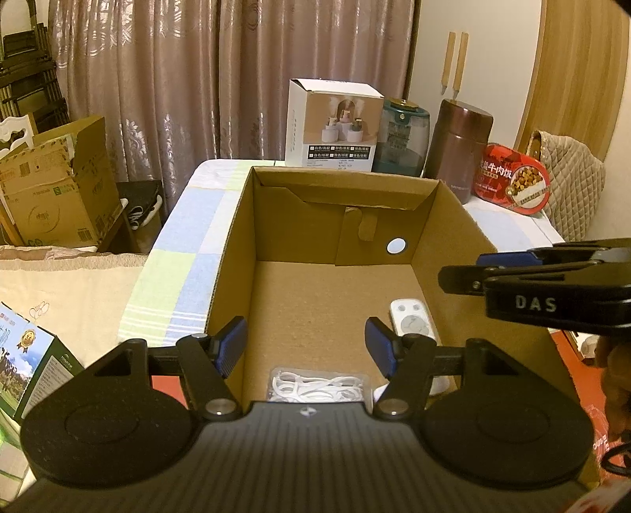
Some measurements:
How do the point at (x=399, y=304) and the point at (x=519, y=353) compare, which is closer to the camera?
the point at (x=519, y=353)
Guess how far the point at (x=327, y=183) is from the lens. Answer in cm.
roughly 30.0 centimeters
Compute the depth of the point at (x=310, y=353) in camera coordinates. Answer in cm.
roughly 27.5 centimeters
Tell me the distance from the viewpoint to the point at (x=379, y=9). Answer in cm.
roughly 99.2 centimeters
